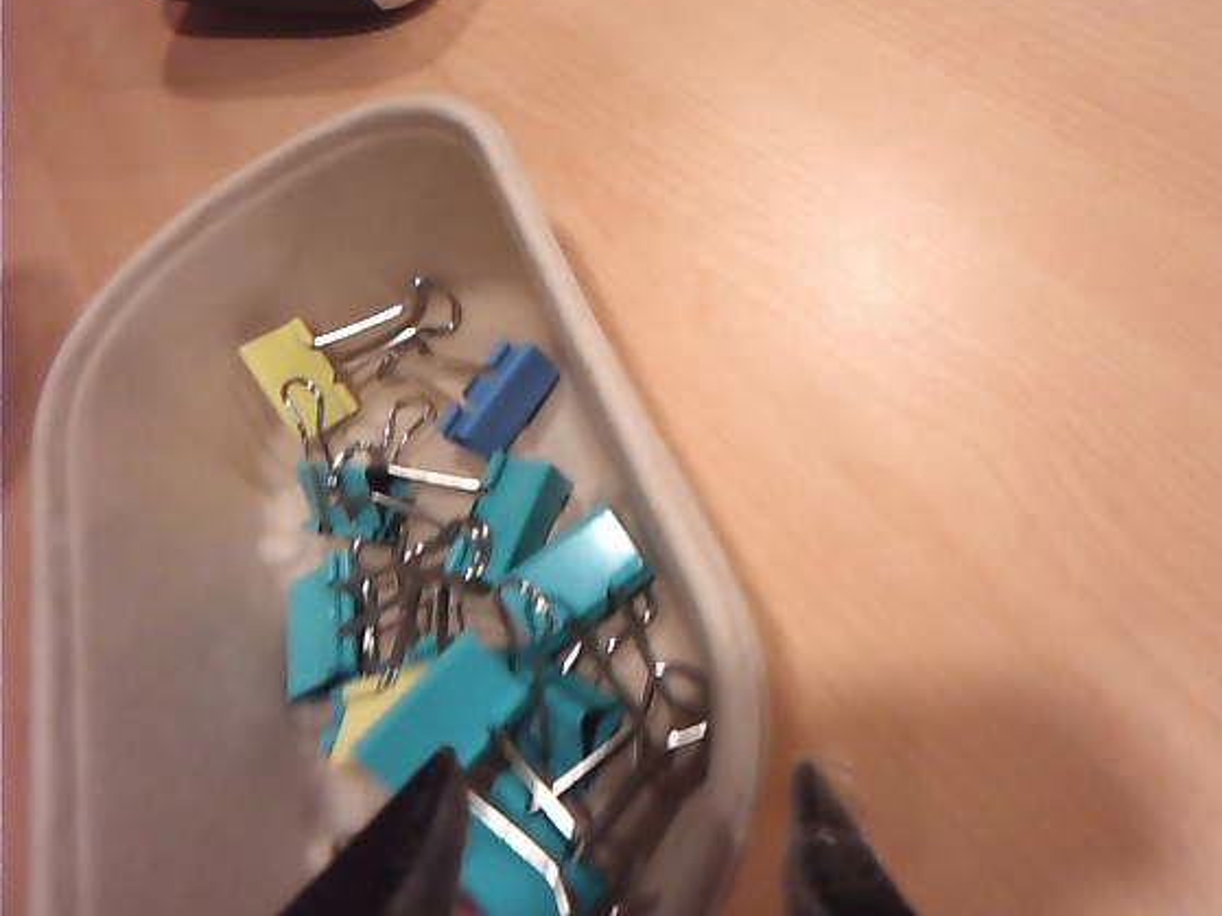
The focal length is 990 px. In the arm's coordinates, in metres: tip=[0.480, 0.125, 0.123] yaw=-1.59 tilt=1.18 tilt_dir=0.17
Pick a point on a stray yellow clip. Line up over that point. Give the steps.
Stray yellow clip: at (278, 357)
Where the gripper would land: (859, 890)
Offset right in the image ≈ -0.128 m
Offset up in the image ≈ 0.114 m
Image right, in the arm's axes = (cos(yaw), sin(yaw)) = (cos(-1.59), sin(-1.59)) = (-0.019, -1.000)
Image up, in the arm's axes = (-sin(yaw), cos(yaw)) = (1.000, -0.019)
Move = offset right × image right + offset up × image up = -0.128 × (-0.019, -1.000) + 0.114 × (1.000, -0.019) = (0.116, 0.126) m
Goal = tip + move = (0.480, 0.125) + (0.116, 0.126) = (0.596, 0.251) m
Distance to move = √(0.116² + 0.126²) = 0.171 m
Already lined up (within 0.02 m)? 0.171 ≥ 0.02, so no
